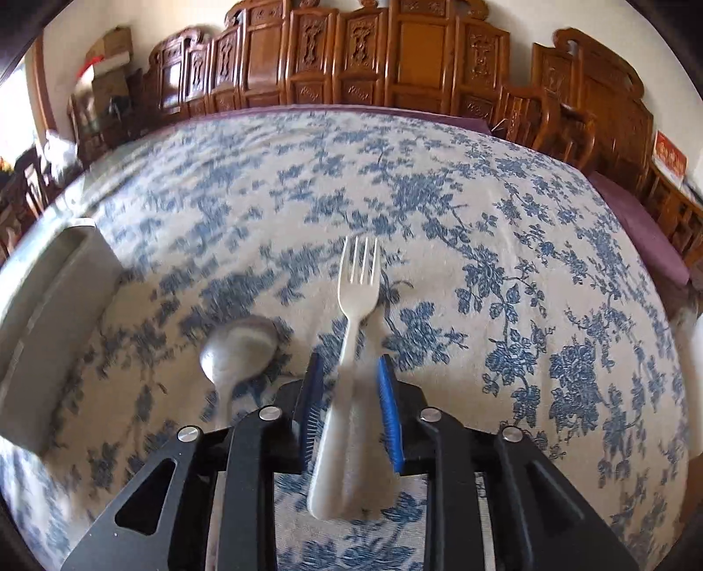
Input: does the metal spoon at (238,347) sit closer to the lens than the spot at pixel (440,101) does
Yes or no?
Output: Yes.
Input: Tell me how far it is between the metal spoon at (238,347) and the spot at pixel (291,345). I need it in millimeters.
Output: 29 mm.
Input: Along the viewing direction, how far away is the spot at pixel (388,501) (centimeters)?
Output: 9.3 cm.
